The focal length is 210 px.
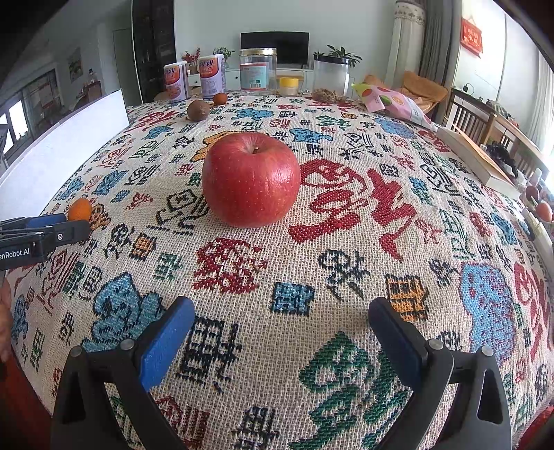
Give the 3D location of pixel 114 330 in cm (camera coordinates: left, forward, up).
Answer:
(10.2, 9.2, -5.7)

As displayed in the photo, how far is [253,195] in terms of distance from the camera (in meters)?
0.115

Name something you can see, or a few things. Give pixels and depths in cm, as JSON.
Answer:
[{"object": "red apple", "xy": [251, 179], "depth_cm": 11.2}]

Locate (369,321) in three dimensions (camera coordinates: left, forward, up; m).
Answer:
(-0.048, 0.101, -0.045)

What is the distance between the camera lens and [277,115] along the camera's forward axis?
31.3cm

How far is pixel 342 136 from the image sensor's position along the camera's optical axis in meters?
0.261

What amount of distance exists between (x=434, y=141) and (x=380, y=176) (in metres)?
0.263

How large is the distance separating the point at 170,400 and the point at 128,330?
4.9 cm

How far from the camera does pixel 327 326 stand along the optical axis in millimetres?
105

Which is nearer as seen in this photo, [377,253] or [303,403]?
[303,403]

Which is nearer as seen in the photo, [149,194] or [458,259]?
[458,259]

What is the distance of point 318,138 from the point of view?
254 millimetres

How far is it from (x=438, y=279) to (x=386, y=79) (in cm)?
280.8

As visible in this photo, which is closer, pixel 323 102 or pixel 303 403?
pixel 303 403

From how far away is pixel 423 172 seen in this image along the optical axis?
0.212 metres

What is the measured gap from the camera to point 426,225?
0.156 m

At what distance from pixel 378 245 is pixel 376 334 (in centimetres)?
6.8

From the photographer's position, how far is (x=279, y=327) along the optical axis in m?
0.104
